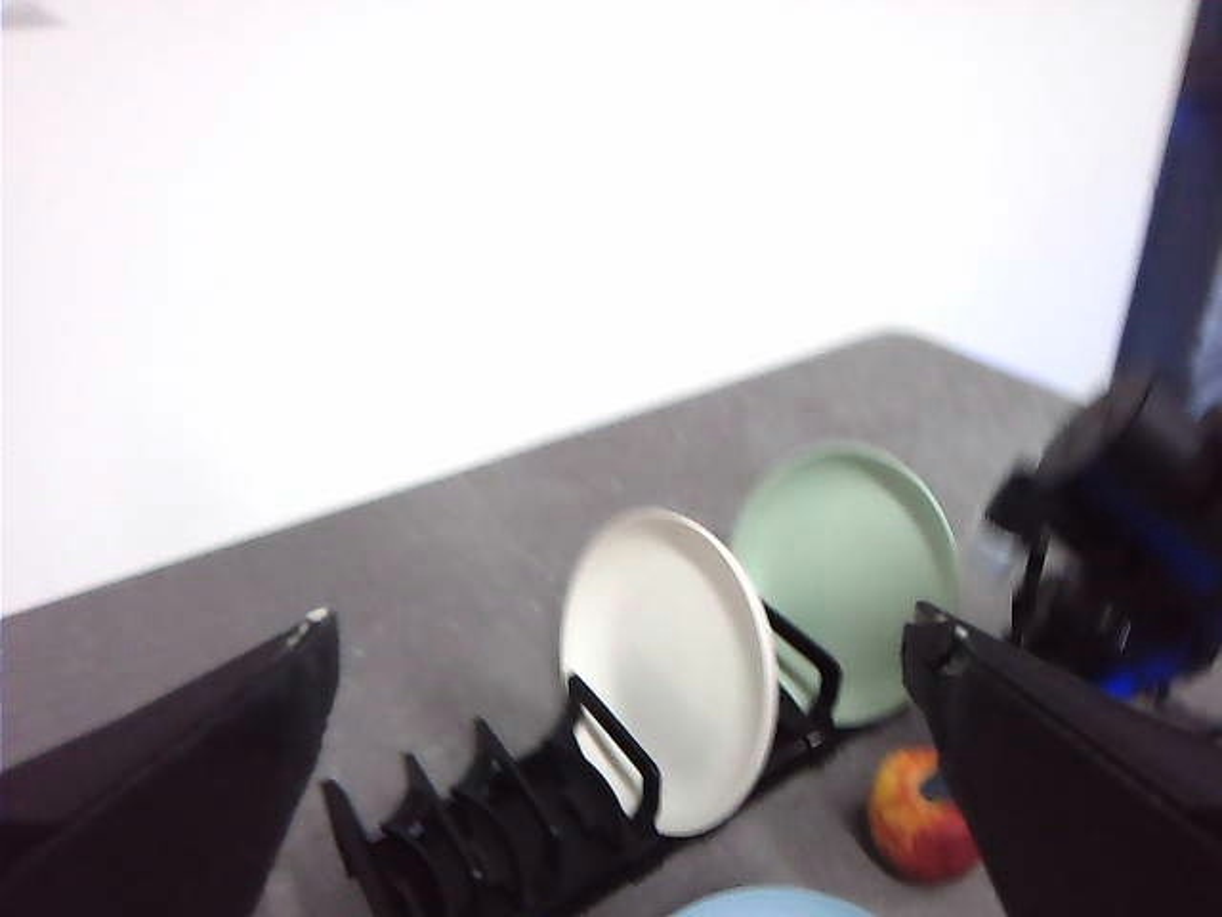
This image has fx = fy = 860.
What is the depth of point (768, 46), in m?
0.940
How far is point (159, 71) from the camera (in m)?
0.670
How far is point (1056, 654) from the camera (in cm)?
45.3
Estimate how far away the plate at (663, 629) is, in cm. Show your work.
Actual size ≈ 19.7 cm
Edges: (599, 531), (752, 785)
Apparent size = √((752 − 599)² + (785 − 531)²) = 297 px
Distance = focal length × actual size ÷ apparent size = 860 × 19.7 ÷ 297 = 57.0 cm
